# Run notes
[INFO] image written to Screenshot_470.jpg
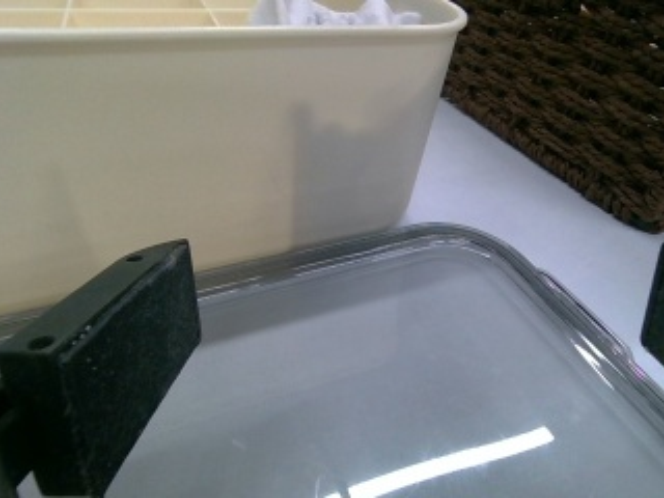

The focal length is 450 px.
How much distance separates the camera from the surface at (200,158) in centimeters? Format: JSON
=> {"value_cm": 12.2}
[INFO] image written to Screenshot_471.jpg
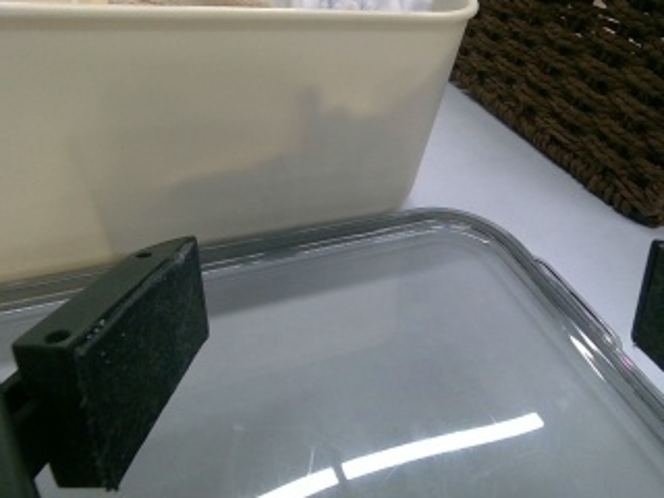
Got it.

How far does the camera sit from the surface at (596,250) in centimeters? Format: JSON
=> {"value_cm": 17.1}
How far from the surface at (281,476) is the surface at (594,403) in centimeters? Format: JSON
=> {"value_cm": 8.6}
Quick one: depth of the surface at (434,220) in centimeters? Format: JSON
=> {"value_cm": 17.2}
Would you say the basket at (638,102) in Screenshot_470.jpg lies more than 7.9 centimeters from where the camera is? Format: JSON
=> {"value": true}
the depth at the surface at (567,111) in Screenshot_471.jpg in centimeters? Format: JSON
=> {"value_cm": 20.4}
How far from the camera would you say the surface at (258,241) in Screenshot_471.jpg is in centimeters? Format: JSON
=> {"value_cm": 15.5}
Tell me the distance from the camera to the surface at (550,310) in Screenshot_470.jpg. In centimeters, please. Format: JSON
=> {"value_cm": 14.4}
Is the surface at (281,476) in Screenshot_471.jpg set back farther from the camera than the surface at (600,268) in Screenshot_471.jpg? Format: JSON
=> {"value": false}
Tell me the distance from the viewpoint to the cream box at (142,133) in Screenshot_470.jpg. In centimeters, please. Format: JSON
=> {"value_cm": 11.2}
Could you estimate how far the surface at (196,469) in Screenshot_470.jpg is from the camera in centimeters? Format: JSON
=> {"value_cm": 10.4}
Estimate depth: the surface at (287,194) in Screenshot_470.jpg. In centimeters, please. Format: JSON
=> {"value_cm": 14.0}
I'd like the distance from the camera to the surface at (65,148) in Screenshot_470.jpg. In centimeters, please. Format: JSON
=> {"value_cm": 10.8}
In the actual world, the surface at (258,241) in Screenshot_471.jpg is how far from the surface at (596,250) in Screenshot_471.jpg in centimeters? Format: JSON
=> {"value_cm": 13.2}
